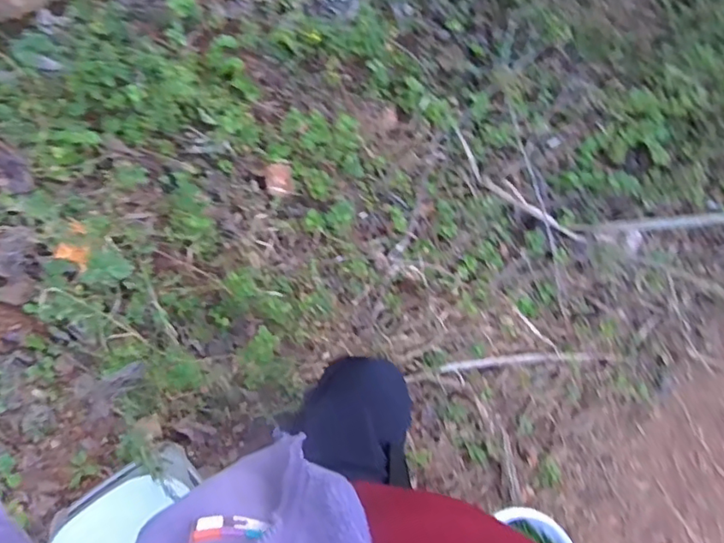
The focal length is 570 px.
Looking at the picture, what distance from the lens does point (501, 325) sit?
1615 mm

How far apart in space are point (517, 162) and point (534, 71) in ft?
1.143

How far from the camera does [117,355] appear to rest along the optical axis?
1.128 m

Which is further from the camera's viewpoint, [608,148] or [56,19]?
[608,148]

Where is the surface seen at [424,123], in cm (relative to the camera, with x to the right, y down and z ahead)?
(19.0, -45.3, 175.6)

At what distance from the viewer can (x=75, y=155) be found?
1.308 meters

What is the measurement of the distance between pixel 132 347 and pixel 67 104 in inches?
22.62

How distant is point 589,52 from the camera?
1.989m

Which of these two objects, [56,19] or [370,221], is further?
[370,221]

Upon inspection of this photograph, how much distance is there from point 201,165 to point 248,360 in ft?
1.831

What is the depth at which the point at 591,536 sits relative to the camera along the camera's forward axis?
157.7 cm

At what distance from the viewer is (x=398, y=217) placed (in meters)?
1.695

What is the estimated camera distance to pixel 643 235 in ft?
6.331

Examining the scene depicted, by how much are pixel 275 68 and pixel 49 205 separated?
744mm

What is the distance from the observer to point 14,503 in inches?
44.91

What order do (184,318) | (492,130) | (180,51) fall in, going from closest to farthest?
(184,318) → (180,51) → (492,130)

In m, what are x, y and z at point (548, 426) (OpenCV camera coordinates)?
(0.526, 0.439, 1.618)

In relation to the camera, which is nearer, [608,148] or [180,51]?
[180,51]

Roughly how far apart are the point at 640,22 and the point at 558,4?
12.07 inches

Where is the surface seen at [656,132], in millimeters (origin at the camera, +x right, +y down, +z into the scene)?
(960, -453, 1864)

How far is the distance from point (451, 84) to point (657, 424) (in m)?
1.264

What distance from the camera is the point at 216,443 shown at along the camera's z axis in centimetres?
130.5

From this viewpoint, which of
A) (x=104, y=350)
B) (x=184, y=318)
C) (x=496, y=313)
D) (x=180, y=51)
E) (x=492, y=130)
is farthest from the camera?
(x=492, y=130)
